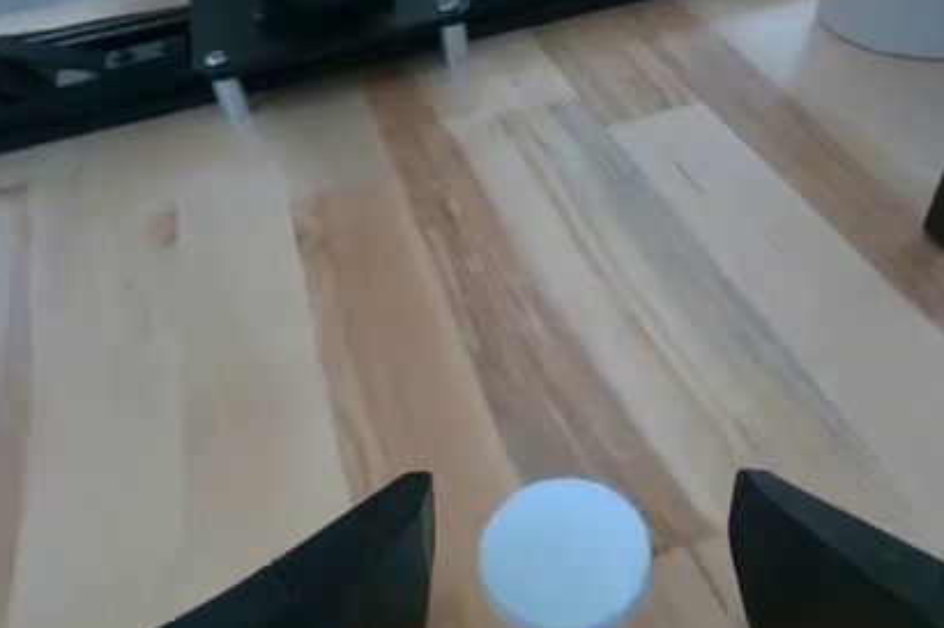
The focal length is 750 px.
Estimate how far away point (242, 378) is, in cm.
22.9
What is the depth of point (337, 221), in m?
0.279
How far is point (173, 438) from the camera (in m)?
0.215
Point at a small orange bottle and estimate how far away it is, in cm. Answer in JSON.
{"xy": [562, 608], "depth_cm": 10.8}
